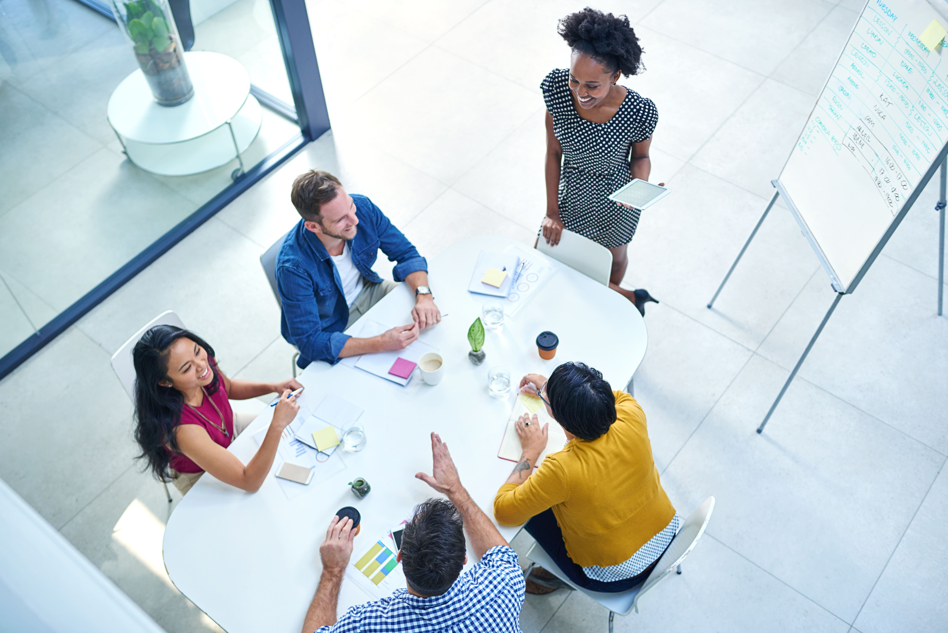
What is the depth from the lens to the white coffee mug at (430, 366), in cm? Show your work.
Opposite edges: (431, 352), (431, 385)
True span across the line of sight: about 12.4 cm
Apparent span = 385 - 352 = 33 px
Focal length: about 670 px
Distance from the camera = focal length * true span / apparent span = 670 * 12.4 / 33 = 251.8 cm
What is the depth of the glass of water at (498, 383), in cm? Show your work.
Opposite edges: (499, 366), (499, 397)
True span across the line of sight: about 11.6 cm
Apparent span = 397 - 366 = 31 px
Distance from the camera = focal length * true span / apparent span = 670 * 11.6 / 31 = 250.7 cm
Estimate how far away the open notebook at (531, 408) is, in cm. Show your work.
Opposite edges: (538, 396), (517, 460)
True span across the line of sight: about 24.2 cm
Apparent span = sqrt((538 - 517)^2 + (460 - 396)^2) = 67 px
Distance from the camera = focal length * true span / apparent span = 670 * 24.2 / 67 = 242.0 cm
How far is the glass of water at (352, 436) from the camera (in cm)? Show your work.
Opposite edges: (353, 421), (353, 452)
True span across the line of sight: about 11.0 cm
Apparent span = 452 - 421 = 31 px
Distance from the camera = focal length * true span / apparent span = 670 * 11.0 / 31 = 237.7 cm
